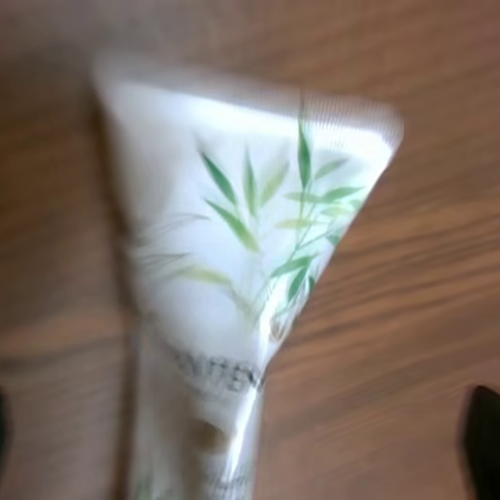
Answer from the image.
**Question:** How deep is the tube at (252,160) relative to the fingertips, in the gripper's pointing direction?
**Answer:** In the pointing direction, the distance still to close between the jaws and the tube at (252,160) is 79 mm.

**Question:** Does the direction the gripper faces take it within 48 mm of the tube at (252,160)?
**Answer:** yep

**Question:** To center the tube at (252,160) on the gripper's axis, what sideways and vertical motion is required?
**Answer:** Aligning the claw with the tube at (252,160) in the end effector's frame takes 9 mm to the right and 33 mm up.

